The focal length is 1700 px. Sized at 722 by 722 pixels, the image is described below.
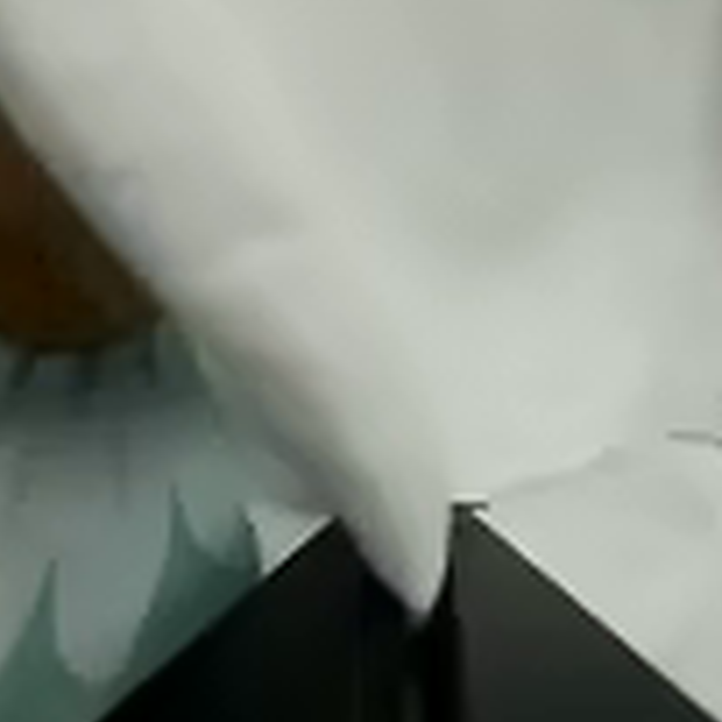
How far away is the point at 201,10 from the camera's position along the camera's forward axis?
0.149m

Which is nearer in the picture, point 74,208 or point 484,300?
point 74,208

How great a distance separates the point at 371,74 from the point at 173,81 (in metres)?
0.030

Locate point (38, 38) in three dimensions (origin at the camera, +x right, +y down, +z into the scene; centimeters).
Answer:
(-2.6, -2.6, 13.7)

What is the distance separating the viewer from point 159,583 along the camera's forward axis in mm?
191

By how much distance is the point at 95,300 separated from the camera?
0.529ft

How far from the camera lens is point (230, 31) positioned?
0.503ft

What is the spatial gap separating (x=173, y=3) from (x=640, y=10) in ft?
0.228

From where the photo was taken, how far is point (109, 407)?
170 mm

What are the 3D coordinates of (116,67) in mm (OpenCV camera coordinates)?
(-20, -25, 142)

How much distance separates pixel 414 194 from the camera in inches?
7.25

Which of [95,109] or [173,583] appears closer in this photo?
[95,109]

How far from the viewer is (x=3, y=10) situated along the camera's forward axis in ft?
0.440

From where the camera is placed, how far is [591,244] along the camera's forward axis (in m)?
0.209

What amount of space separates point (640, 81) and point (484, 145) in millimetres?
26

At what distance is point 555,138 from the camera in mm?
197

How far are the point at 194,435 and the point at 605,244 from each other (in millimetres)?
61

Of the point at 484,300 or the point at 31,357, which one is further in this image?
the point at 484,300

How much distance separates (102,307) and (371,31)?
0.125 feet

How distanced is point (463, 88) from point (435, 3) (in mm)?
12

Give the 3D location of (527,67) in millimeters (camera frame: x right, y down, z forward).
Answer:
(18, -33, 187)
